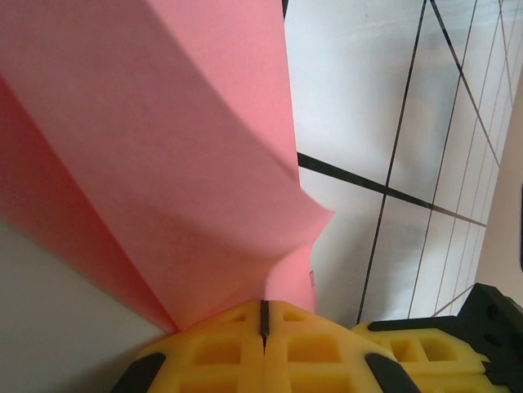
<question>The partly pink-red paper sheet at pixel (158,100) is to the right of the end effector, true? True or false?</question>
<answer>false</answer>
